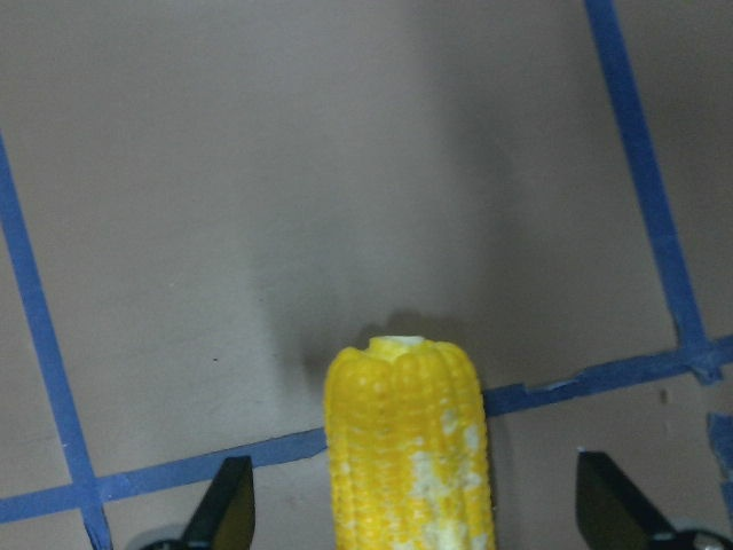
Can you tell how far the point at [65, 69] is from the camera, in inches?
8.1 in
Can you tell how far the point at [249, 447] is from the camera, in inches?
8.0 in
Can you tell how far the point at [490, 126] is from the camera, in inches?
7.7 in
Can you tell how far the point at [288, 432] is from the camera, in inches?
8.0 in
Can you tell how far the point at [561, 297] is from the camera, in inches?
7.6 in
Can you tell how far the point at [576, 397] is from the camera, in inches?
7.6 in
